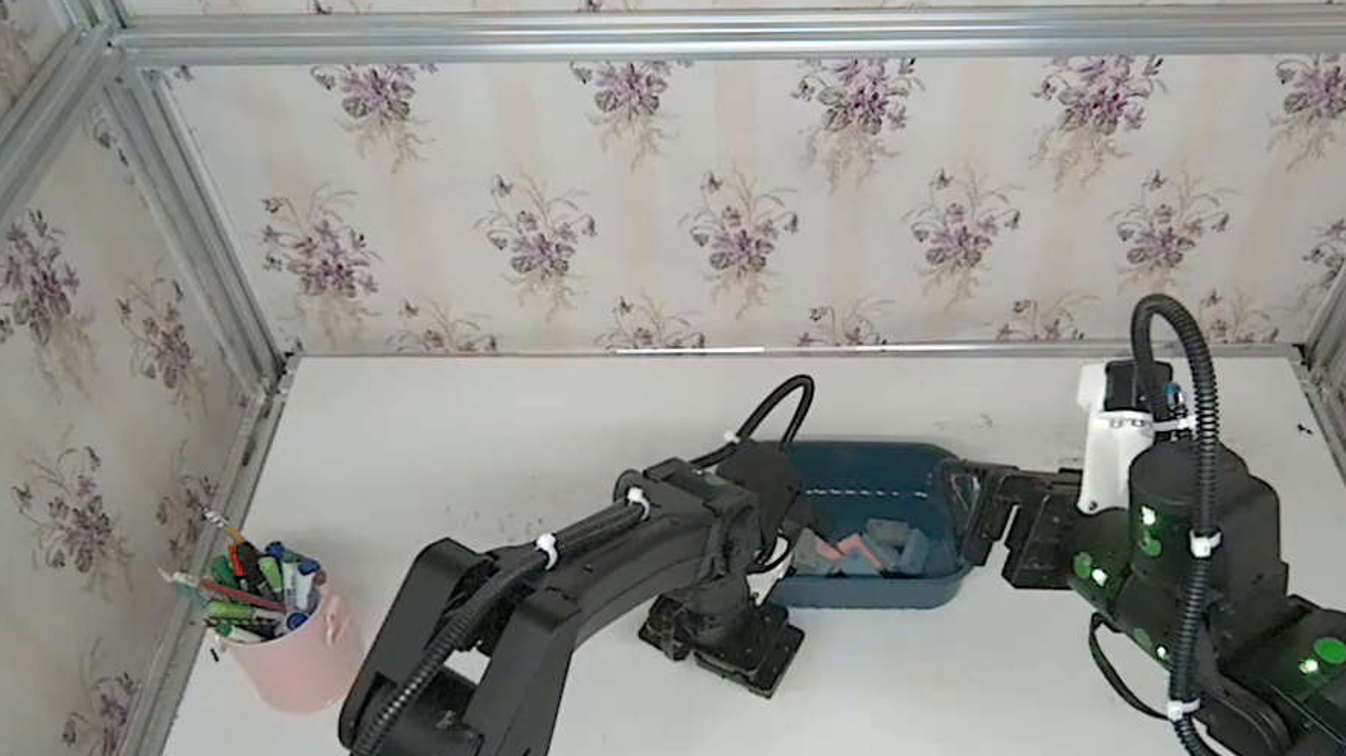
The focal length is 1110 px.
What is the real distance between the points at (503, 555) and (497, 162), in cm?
60.3
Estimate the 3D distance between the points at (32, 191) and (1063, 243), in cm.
92.4
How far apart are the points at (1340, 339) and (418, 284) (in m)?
0.999
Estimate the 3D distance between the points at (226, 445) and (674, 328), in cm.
49.0
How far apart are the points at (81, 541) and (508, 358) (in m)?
0.454
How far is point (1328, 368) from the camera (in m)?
1.249
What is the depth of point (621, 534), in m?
0.651
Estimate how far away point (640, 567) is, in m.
0.658
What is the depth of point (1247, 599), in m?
0.544
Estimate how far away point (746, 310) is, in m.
1.223
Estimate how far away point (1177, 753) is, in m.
0.546
